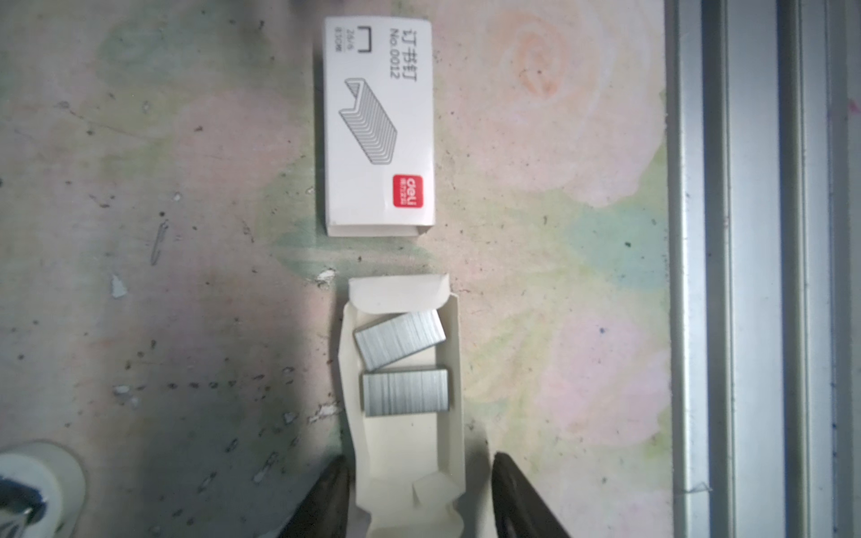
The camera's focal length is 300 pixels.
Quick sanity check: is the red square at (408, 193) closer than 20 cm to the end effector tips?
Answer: Yes
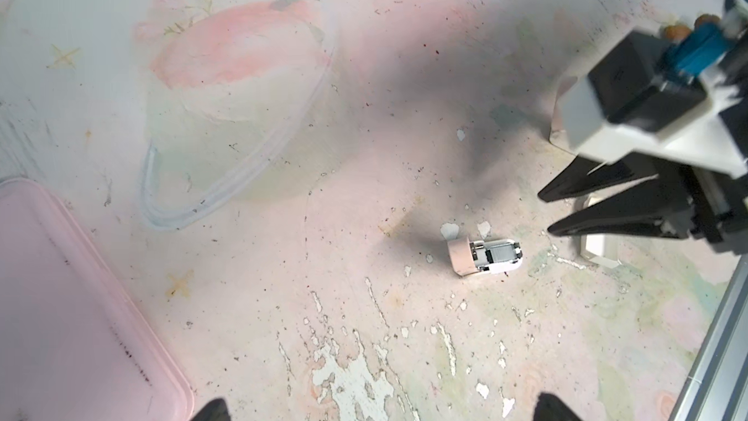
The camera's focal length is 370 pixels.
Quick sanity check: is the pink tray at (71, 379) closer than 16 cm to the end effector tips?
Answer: No
